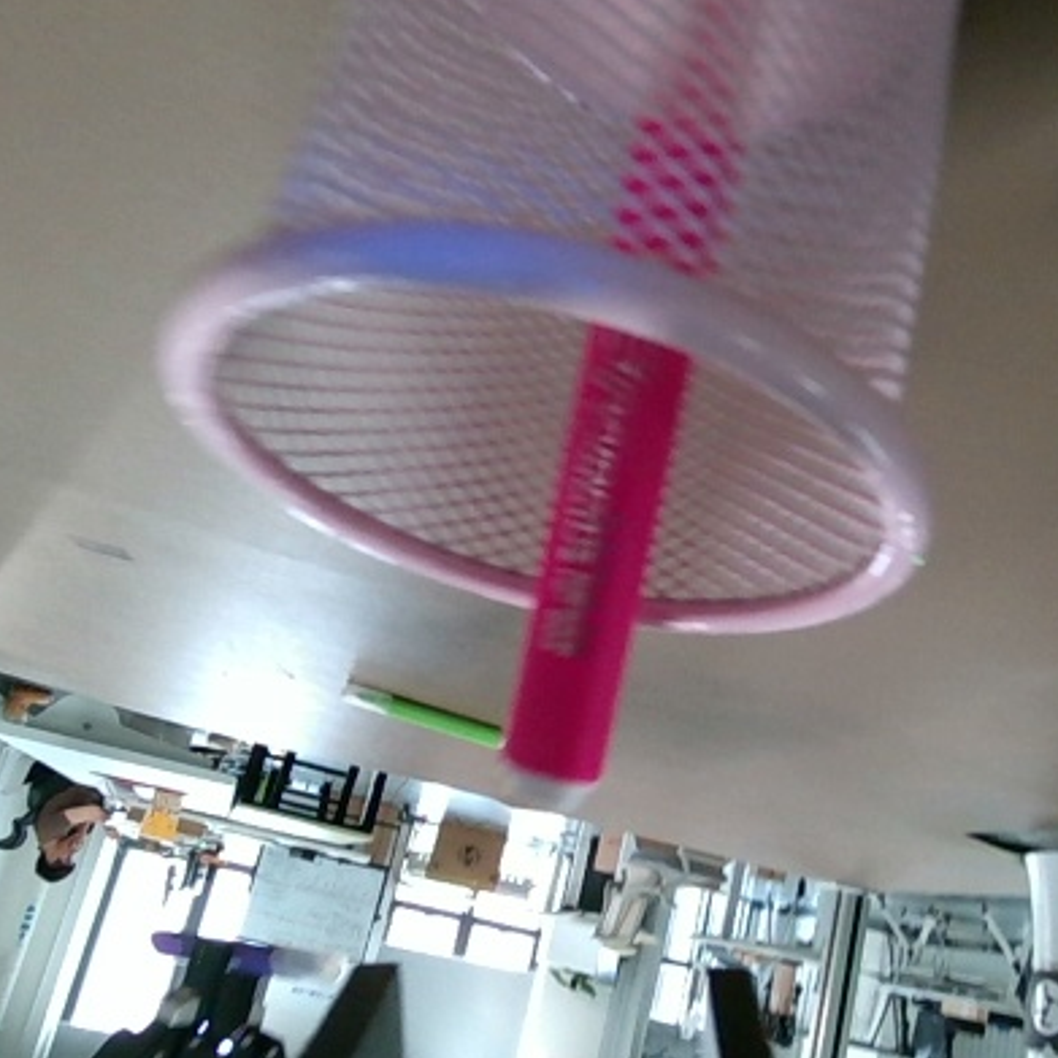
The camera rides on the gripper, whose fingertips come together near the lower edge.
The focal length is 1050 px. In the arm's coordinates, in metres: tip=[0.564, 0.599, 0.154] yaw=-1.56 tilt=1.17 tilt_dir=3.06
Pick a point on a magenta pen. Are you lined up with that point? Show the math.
Magenta pen: at (599, 534)
Where the gripper would land if it went straight down: (724, 254)
Error right in the picture ≈ -0.006 m
Error up in the picture ≈ 0.053 m (measured parallel to the ground, though from here the point appears below the landing spot)
Picture right, in the arm's axes = (cos(yaw), sin(yaw)) = (cos(-1.56), sin(-1.56)) = (0.011, -1.000)
Picture up, in the arm's axes = (-sin(yaw), cos(yaw)) = (1.000, 0.011)
Move = error right · picture right + error up · picture up = -0.006 · (0.011, -1.000) + 0.053 · (1.000, 0.011) = (0.053, 0.007) m
Target = tip + move = (0.564, 0.599) + (0.053, 0.007) = (0.617, 0.606) m
Length of the move = √(0.053² + 0.007²) = 0.053 m
Lined up (within 0.02 m)? 0.053 ≥ 0.02, so no
